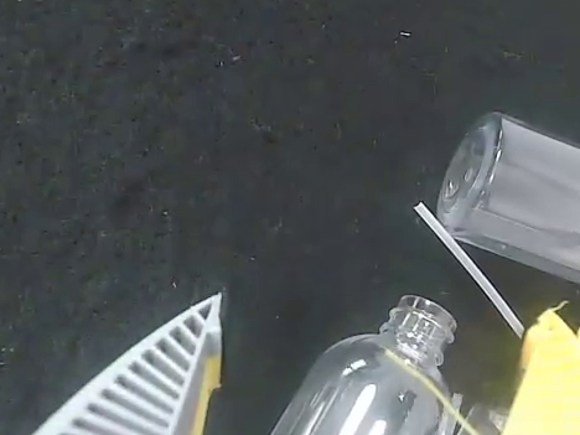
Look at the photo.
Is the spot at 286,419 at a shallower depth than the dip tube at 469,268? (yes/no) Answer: yes
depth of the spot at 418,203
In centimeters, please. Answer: 20.0 centimeters
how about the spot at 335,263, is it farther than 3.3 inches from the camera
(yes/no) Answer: yes
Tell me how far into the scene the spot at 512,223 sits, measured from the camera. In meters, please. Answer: 0.172 meters
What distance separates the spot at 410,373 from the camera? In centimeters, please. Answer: 15.0 centimeters
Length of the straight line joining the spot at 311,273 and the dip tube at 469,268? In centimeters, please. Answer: 5.4 centimeters
